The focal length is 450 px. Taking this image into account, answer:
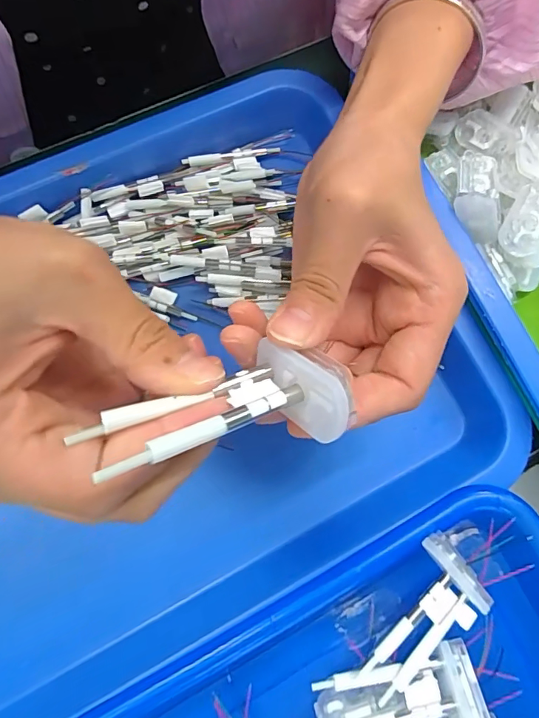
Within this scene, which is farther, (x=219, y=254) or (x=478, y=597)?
(x=219, y=254)

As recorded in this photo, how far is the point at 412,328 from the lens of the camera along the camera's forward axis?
0.147 m

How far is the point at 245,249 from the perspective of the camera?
26.0cm

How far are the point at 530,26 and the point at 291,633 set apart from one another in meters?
0.313

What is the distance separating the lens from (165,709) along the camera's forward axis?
0.235 meters

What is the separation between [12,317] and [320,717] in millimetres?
205

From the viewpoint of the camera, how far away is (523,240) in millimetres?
210

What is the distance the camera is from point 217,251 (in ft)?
0.838

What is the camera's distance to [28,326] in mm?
131

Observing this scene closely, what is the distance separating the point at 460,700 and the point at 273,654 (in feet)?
0.276

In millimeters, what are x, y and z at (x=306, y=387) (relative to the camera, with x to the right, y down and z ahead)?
(12, 7, 133)

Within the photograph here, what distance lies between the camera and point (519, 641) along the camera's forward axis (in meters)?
0.223

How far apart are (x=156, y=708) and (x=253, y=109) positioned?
31.1 cm

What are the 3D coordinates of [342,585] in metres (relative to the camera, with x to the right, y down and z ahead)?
(0.038, 0.106, 0.233)

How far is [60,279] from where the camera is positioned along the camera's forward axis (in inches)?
5.08

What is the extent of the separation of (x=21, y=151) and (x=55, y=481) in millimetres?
254

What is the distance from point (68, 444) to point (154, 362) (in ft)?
0.094

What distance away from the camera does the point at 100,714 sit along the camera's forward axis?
23.1 centimetres

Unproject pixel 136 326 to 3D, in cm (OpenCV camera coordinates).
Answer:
(-3.7, -1.1, 13.4)
